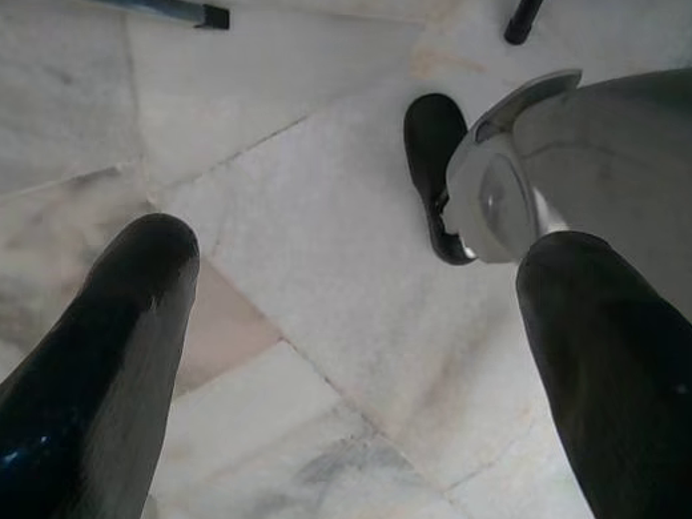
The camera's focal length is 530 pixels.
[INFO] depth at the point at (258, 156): 56 cm
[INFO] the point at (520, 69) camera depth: 54 cm
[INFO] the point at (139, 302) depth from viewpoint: 7 cm
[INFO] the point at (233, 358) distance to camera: 60 cm
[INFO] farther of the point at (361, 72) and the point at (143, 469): the point at (361, 72)
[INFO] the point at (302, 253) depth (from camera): 58 cm
